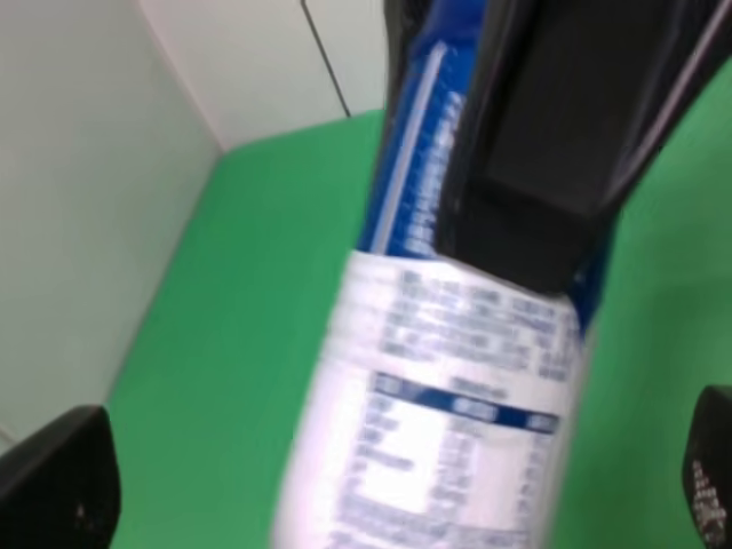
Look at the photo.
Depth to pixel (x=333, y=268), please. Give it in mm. 529 mm
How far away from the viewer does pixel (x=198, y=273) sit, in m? 0.585 m
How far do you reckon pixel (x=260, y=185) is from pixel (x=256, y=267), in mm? 112 mm
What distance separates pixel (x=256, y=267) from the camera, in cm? 56.2 cm
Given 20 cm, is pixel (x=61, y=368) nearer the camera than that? nope
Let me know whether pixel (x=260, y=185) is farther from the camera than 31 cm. yep
